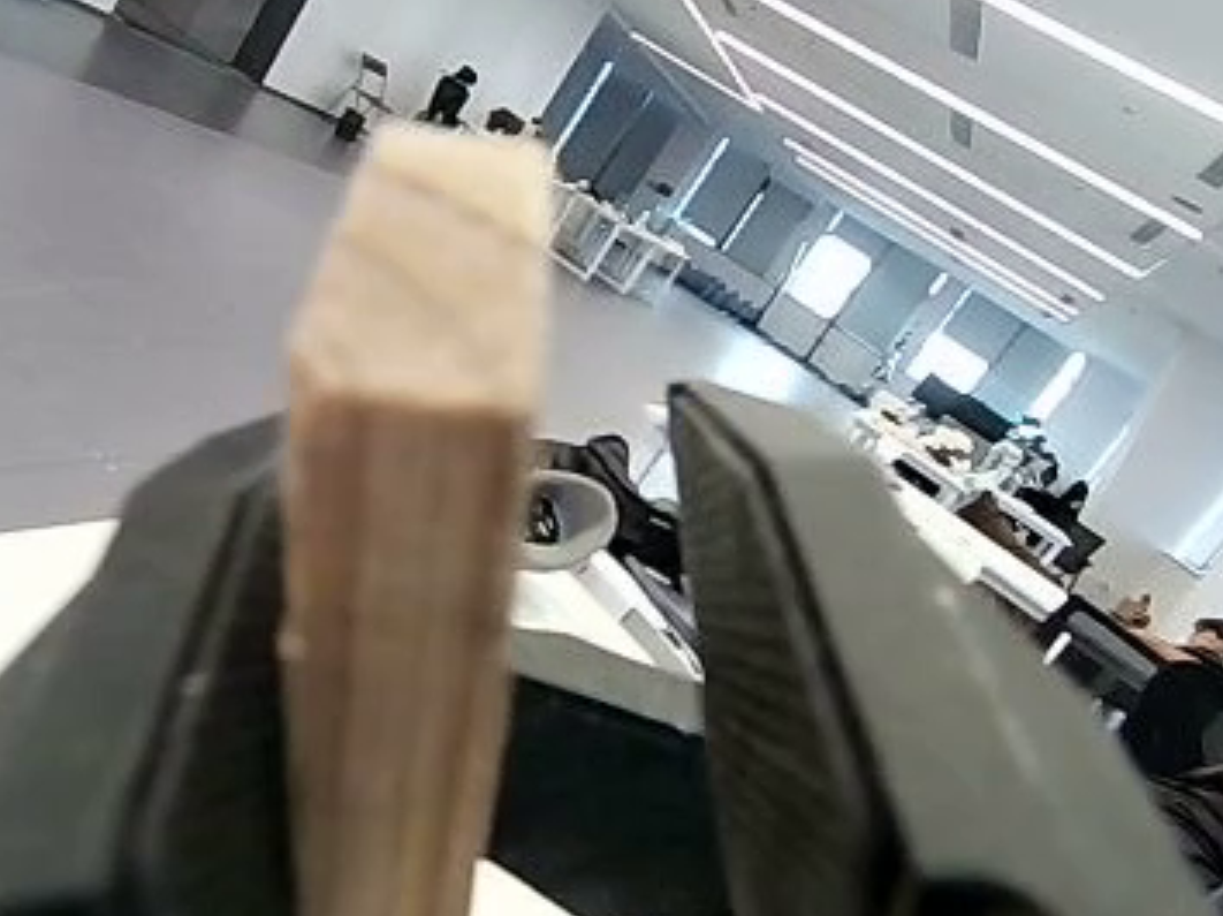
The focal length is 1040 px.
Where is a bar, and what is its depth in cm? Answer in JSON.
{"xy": [409, 540], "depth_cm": 7.2}
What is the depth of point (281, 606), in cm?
7.4
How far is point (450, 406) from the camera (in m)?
0.069
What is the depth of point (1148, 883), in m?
0.050
